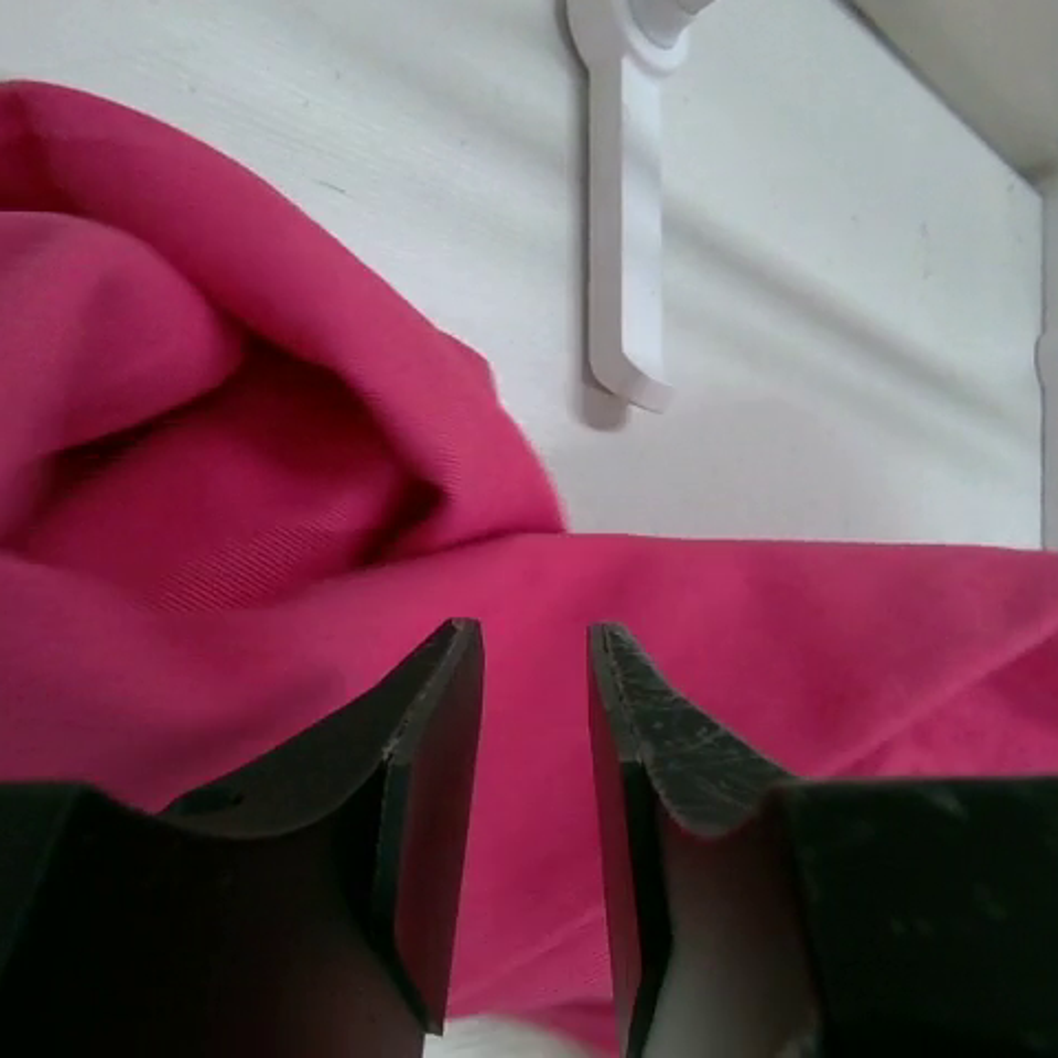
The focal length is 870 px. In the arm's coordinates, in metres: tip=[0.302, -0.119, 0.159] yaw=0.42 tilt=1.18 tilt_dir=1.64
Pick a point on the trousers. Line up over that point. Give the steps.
Trousers: at (184, 441)
Where the gripper would land: (331, 650)
Gap right in the picture ≈ -0.030 m
Gap up in the picture ≈ 0.054 m
Picture right, in the arm's axes = (cos(yaw), sin(yaw)) = (cos(0.42), sin(0.42)) = (0.913, 0.408)
Picture up, in the arm's axes = (-sin(yaw), cos(yaw)) = (-0.408, 0.913)
Move = gap right × picture right + gap up × picture up = -0.030 × (0.913, 0.408) + 0.054 × (-0.408, 0.913) = (-0.049, 0.037) m
Target = tip + move = (0.302, -0.119) + (-0.049, 0.037) = (0.253, -0.082) m
Distance to move = √((-0.049)² + 0.037²) = 0.061 m
Lined up before moving (within 0.02 m)? 0.061 ≥ 0.02, so no
